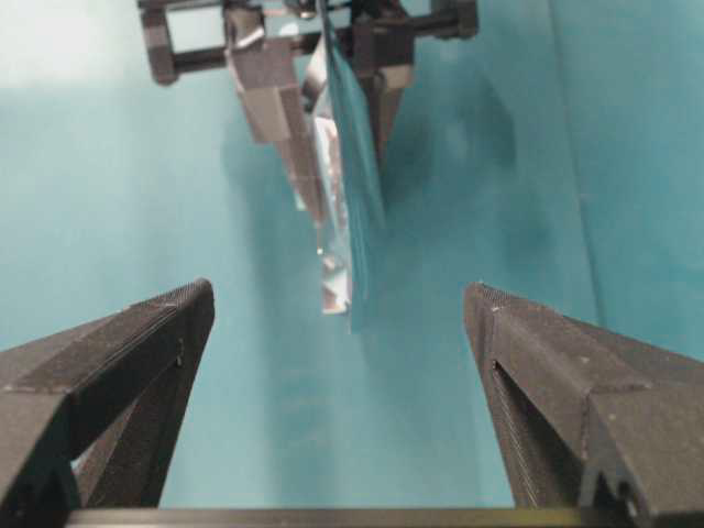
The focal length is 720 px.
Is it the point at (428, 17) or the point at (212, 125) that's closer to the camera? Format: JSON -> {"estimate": "point at (428, 17)"}
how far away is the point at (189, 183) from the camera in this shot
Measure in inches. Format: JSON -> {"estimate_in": 15.7}
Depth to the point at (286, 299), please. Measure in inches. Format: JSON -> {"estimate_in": 15.5}
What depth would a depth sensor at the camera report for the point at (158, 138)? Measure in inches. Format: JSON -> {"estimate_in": 15.8}
